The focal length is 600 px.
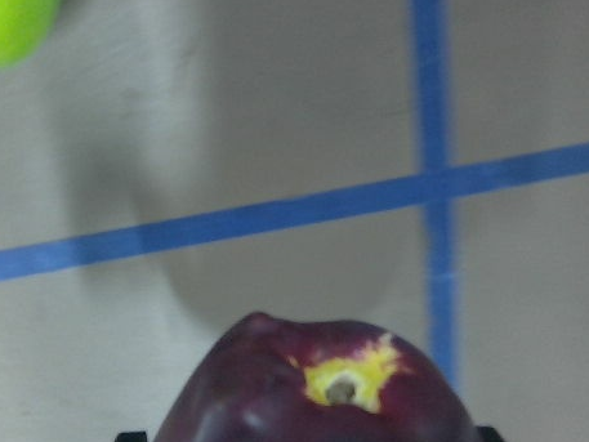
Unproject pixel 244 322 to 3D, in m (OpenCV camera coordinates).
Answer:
(-0.012, 0.024, 0.138)

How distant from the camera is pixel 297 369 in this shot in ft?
0.41

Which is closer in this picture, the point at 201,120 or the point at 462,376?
the point at 201,120

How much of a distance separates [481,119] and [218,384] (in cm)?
11.4

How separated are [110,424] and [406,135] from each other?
5.56 inches

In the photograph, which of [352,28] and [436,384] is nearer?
[436,384]

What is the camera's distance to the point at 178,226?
7.28 inches

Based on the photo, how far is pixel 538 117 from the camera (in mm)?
186

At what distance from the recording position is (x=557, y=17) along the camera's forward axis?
17.7cm

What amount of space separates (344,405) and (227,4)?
11.0cm

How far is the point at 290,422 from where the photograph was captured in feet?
0.39

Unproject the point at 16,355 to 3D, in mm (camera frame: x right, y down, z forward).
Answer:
(-93, 45, 194)

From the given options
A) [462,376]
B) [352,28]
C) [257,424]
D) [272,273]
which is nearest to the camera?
[257,424]

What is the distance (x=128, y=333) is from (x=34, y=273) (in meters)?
0.04

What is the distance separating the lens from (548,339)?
0.703ft

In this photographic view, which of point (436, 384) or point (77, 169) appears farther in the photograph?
point (77, 169)

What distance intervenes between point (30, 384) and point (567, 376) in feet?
0.62

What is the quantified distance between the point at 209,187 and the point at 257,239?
23mm

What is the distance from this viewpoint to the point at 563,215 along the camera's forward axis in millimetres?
198

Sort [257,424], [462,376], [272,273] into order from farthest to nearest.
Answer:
1. [462,376]
2. [272,273]
3. [257,424]

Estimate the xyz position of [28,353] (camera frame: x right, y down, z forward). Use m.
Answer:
(-0.089, 0.044, 0.194)

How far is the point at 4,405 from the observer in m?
0.20

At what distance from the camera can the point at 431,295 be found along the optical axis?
203 millimetres
